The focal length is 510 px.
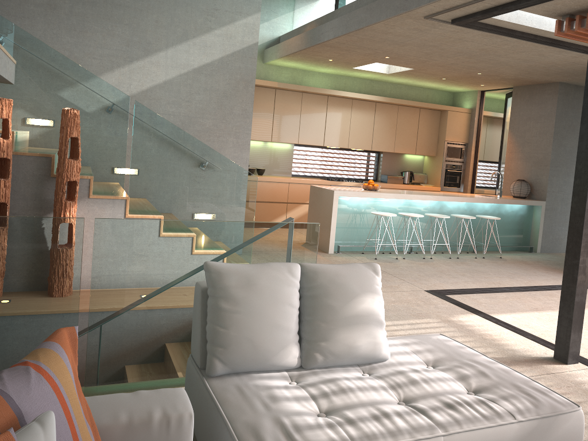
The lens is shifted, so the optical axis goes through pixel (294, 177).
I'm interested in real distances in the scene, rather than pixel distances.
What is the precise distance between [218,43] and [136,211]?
256 cm

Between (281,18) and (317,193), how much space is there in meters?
3.71

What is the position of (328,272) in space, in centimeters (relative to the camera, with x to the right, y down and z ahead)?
(17, 47, 254)

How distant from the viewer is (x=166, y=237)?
284 cm

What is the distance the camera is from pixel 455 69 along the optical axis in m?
8.33

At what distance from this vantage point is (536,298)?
227 inches

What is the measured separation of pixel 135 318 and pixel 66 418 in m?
1.54

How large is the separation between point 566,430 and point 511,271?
518 centimetres

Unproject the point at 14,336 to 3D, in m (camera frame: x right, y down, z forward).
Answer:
(-1.43, 0.81, 2.59)

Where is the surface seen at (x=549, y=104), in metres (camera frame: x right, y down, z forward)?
(4.43, -1.27, 8.79)

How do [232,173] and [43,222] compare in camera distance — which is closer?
[43,222]

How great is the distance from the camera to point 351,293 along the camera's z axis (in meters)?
2.53

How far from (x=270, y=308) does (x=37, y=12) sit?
4.81m

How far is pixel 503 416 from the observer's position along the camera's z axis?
210 centimetres

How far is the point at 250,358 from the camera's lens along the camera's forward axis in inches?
89.8

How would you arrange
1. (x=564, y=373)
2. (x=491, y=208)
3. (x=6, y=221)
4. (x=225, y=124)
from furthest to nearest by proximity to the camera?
(x=491, y=208) → (x=225, y=124) → (x=564, y=373) → (x=6, y=221)

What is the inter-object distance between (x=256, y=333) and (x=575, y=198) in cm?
279

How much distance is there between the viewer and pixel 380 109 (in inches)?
392

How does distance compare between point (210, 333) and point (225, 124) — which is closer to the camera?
point (210, 333)

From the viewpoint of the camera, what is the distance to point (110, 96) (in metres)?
4.65

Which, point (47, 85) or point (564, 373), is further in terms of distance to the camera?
point (47, 85)

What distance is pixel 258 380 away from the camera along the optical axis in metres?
2.26

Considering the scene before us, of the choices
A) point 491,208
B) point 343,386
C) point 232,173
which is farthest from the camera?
point 491,208
